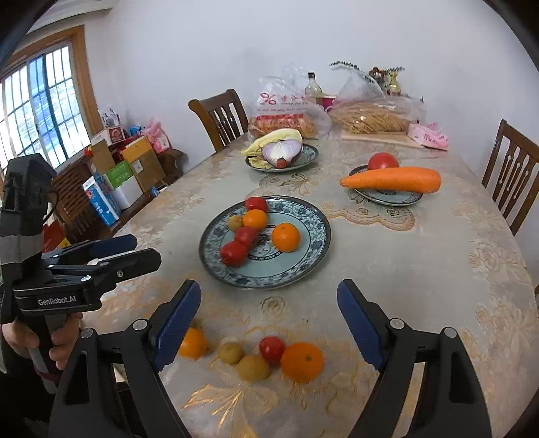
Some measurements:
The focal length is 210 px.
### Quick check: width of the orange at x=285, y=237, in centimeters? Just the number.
3.6

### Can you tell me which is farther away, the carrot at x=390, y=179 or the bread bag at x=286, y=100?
bread bag

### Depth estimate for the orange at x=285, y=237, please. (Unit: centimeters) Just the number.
24.2

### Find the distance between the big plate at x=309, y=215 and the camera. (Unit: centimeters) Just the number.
29.6

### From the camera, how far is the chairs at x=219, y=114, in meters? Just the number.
0.874

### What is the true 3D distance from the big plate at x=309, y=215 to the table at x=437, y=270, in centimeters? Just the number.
20.0

